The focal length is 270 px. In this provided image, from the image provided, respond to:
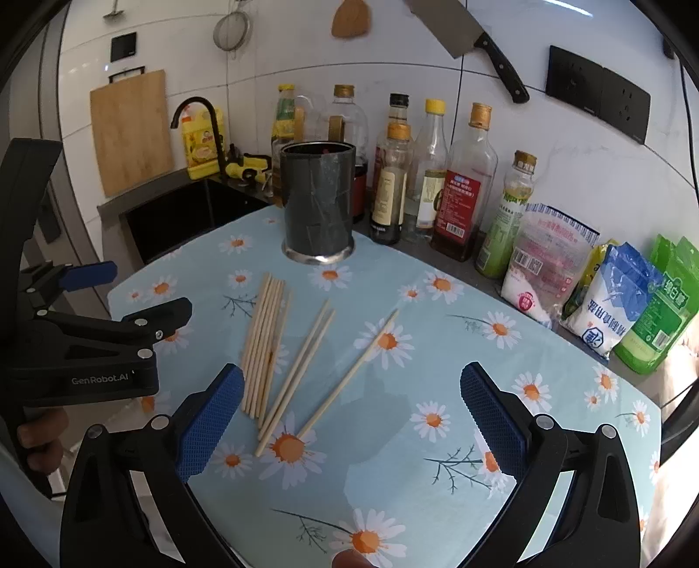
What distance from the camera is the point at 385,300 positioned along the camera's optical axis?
13.62 inches

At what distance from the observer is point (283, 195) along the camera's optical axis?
35.7 cm

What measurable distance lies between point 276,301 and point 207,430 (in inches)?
10.43

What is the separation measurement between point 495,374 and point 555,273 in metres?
0.16

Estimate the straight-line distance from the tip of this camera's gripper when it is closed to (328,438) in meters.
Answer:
0.12

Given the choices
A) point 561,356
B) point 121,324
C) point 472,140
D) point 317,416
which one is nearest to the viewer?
point 121,324

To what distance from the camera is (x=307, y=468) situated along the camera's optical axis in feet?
0.61

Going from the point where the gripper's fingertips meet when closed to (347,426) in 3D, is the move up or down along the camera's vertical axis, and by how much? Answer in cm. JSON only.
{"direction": "down", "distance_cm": 8.5}

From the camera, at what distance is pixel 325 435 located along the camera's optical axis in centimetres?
21.2

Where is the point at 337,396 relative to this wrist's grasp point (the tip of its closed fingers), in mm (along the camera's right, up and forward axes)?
(-12, -64, 114)

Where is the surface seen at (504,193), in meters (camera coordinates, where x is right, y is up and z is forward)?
(0.225, 0.139, 0.324)

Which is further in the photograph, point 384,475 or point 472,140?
point 472,140

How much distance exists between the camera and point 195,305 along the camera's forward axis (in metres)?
0.32

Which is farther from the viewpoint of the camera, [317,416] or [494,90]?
[494,90]

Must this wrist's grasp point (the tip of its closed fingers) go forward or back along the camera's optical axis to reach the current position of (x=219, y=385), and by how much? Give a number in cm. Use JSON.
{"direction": "back", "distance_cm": 4.2}

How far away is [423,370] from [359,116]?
39.6 cm

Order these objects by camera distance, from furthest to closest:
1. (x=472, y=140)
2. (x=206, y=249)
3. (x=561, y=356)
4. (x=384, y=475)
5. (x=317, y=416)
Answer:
(x=206, y=249) > (x=472, y=140) > (x=561, y=356) > (x=317, y=416) > (x=384, y=475)

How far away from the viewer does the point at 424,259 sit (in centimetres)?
42.4

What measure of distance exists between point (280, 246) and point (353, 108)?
0.27 metres

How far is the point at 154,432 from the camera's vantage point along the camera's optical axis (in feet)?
0.18

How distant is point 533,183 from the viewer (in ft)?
0.96

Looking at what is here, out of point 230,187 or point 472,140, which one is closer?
point 472,140

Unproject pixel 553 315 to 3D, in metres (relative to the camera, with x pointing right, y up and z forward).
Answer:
(0.292, -0.035, 0.303)

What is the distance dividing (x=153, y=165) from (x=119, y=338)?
0.84 meters

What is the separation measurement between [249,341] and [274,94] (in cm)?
65.6

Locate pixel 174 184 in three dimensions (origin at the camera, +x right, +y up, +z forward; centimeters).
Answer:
(-56.7, 34.3, 68.8)

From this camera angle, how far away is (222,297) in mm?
335
